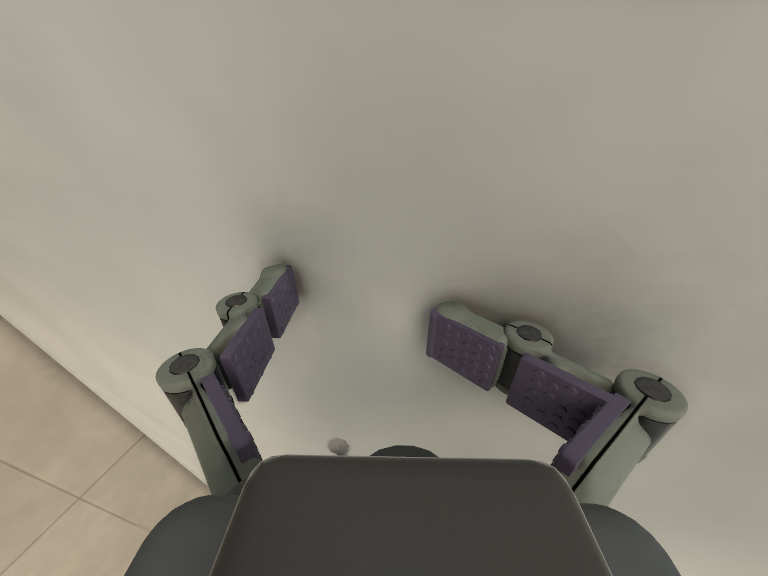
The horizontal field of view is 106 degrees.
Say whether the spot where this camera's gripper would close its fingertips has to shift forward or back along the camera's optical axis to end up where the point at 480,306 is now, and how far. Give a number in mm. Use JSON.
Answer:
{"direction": "back", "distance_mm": 31}

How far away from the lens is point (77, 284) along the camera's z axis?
0.955 ft

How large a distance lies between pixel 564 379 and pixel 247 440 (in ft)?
0.273

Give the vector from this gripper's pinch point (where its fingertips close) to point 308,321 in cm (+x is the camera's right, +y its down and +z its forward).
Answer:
(-4.7, 1.8, 2.2)

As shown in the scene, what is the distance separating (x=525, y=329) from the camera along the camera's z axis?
96 mm

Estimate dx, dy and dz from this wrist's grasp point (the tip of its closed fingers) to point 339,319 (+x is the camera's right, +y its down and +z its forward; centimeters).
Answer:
(-2.8, 1.5, 1.0)

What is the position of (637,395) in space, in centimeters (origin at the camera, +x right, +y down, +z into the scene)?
(6.5, 2.8, 7.5)

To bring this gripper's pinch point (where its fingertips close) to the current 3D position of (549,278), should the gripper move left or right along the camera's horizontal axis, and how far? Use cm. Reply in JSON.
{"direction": "right", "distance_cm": 4.7}

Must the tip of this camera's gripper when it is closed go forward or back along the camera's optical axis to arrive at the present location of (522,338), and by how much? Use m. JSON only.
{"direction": "back", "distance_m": 0.047}

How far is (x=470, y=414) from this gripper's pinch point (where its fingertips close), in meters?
0.079

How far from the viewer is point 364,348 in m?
0.156

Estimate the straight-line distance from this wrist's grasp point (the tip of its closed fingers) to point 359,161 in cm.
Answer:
6.3

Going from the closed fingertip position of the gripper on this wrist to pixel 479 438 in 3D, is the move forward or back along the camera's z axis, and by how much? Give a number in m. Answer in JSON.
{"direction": "forward", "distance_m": 0.024}

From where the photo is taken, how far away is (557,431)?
89 mm

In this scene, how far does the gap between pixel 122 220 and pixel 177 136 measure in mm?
98

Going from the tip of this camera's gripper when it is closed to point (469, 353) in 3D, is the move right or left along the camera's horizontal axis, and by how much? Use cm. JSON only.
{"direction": "right", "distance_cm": 2.5}

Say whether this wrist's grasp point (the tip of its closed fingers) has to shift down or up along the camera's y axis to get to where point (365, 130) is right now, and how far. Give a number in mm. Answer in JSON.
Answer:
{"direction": "up", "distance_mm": 48}

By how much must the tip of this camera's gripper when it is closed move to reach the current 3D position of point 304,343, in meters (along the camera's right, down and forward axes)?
(-0.054, 0.033, 0.039)

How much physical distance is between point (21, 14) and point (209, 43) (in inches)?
3.72

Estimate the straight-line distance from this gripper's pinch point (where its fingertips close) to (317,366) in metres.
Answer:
0.086
